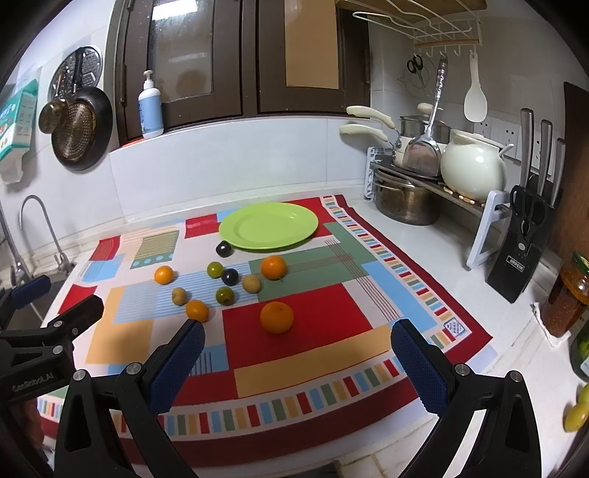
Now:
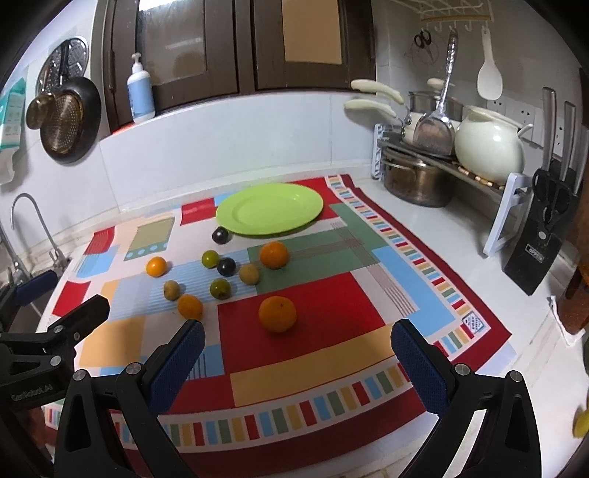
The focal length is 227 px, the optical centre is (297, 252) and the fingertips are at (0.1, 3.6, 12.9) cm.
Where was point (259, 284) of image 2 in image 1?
[260, 293]
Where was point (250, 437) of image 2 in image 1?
[252, 424]
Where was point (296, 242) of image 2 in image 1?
[293, 256]
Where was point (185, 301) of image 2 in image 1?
[193, 306]
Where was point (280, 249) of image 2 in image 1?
[279, 262]
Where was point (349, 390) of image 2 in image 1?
[340, 383]
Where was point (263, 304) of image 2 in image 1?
[264, 309]
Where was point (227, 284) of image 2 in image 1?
[231, 292]
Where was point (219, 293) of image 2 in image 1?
[224, 299]
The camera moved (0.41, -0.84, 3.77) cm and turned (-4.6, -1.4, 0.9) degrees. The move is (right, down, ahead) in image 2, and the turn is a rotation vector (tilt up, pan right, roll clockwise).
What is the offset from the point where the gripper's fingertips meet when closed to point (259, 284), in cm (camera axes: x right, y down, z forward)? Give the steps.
Same point in image 1: (260, 293)
Lens distortion: small
Corrected for the turn = (260, 293) rotated by (4.6, 1.4, -0.9) degrees = (267, 275)
Disparity in y = 275 - 284 = -9 px, too small to triangulate
Depth: about 30.1 cm
Right of the camera: about -5.2 cm
Down from the camera: about 4.3 cm
Offset = (right, down, depth) - fingertips = (-5.2, 4.3, 30.1) - (0.1, 3.6, 12.9) = (-5.3, 0.7, 17.2) cm
Would the fingertips close on that exact spot? no
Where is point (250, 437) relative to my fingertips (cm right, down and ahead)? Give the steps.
Same point in image 1: (252, 424)
Lens distortion: too large to triangulate
Depth: about 14.7 cm
Right of the camera: about -4.2 cm
Down from the camera: about 16.2 cm
Offset = (right, down, depth) - fingertips = (-4.2, 16.2, 14.7) - (0.1, 3.6, 12.9) = (-4.3, 12.6, 1.8) cm
Would the fingertips close on that exact spot? no
